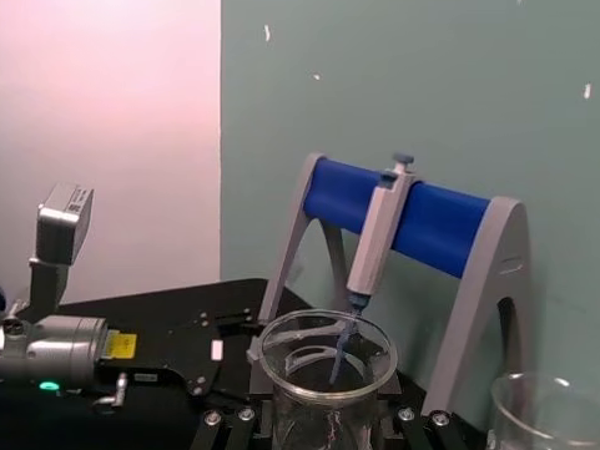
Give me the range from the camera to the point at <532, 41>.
0.440 metres
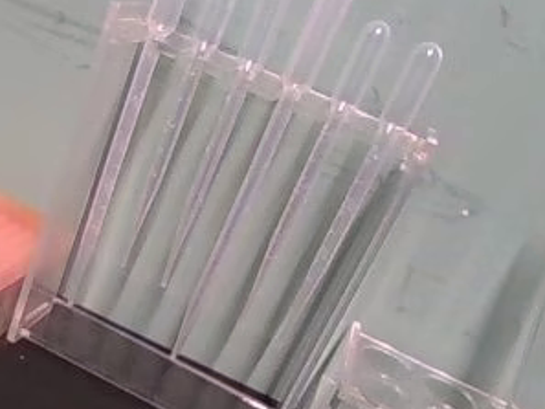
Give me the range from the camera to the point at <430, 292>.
0.400 metres
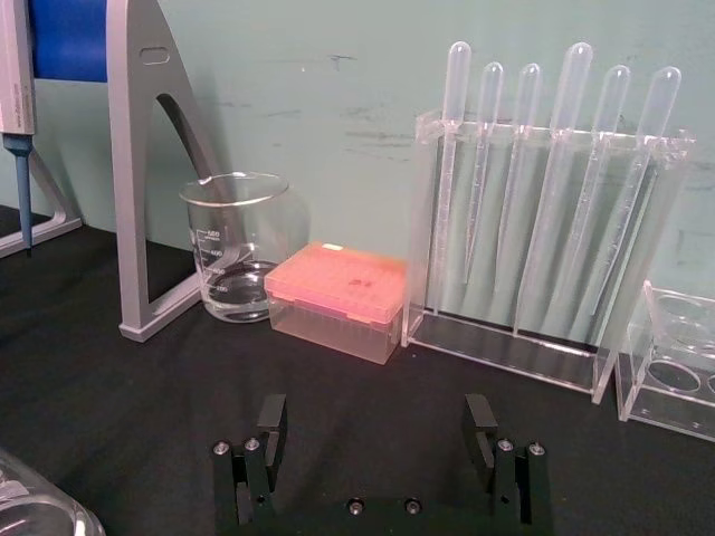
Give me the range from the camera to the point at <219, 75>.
0.411 metres
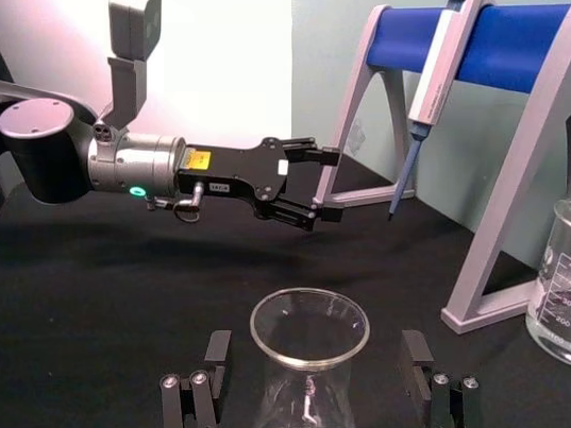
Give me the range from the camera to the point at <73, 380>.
0.318 metres
